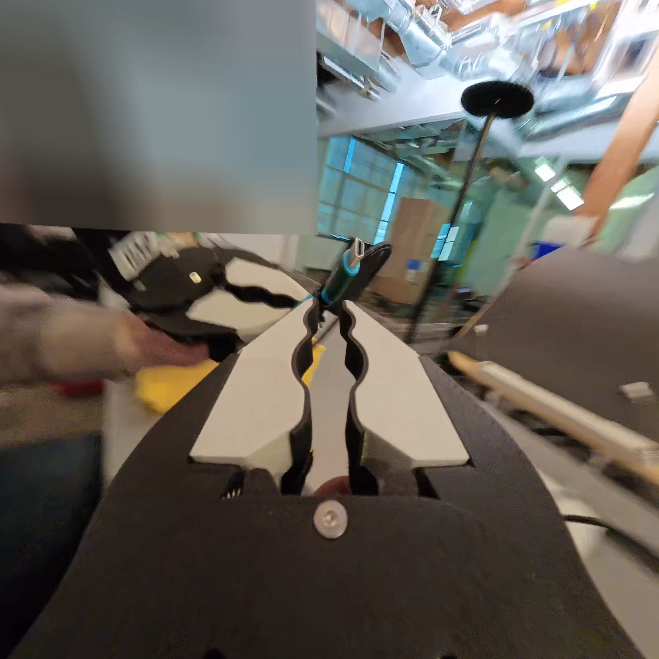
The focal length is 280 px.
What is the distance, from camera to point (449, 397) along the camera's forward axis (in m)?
0.079

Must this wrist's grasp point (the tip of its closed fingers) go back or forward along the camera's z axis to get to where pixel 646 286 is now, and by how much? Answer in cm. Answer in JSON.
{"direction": "forward", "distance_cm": 31.2}

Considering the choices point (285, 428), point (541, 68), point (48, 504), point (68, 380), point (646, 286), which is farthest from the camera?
point (541, 68)

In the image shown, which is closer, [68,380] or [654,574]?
[68,380]

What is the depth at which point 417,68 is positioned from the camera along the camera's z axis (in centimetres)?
298.9

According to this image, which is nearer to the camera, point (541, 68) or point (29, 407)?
point (29, 407)

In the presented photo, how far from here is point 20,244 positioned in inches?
58.06

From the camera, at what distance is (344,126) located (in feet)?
14.133

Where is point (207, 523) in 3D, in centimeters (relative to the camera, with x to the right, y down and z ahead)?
(-2.2, 3.4, 4.9)

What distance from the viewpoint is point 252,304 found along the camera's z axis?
7.59 inches

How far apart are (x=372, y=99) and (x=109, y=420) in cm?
474.5

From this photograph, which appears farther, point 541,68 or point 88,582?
point 541,68

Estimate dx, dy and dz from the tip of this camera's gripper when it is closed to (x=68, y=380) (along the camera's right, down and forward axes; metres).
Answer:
(-0.256, 0.065, 0.118)

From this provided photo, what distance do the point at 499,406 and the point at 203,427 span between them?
2566 mm

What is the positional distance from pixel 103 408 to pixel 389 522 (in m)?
1.652

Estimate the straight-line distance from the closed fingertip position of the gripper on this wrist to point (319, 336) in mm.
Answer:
726

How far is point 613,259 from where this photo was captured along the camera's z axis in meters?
0.549

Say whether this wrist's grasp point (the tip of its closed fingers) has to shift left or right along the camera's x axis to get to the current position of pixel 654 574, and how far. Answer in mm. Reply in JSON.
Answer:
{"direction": "right", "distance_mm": 438}

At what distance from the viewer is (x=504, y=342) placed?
46.5 cm

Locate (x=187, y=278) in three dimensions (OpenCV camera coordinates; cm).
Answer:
(-10.8, -3.9, 21.1)

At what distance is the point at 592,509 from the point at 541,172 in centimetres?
480.5

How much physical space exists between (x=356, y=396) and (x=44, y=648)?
6.8 centimetres

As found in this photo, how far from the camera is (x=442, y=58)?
2.760m

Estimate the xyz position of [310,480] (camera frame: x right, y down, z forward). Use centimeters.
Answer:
(-2.6, 20.5, 37.7)

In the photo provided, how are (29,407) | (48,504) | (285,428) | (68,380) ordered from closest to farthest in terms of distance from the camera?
1. (285,428)
2. (68,380)
3. (48,504)
4. (29,407)

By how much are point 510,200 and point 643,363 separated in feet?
16.797

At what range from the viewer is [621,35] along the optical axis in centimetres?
179.4
